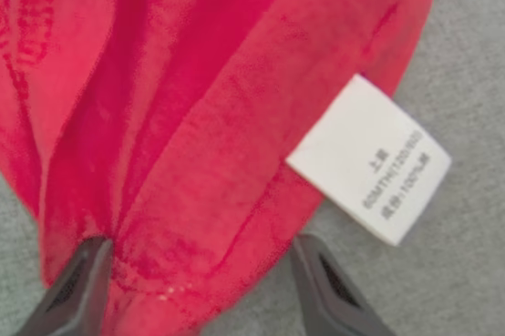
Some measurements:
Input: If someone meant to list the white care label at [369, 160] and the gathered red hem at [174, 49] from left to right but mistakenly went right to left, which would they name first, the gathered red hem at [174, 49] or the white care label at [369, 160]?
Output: The white care label
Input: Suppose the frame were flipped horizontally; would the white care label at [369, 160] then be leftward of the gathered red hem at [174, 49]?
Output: Yes
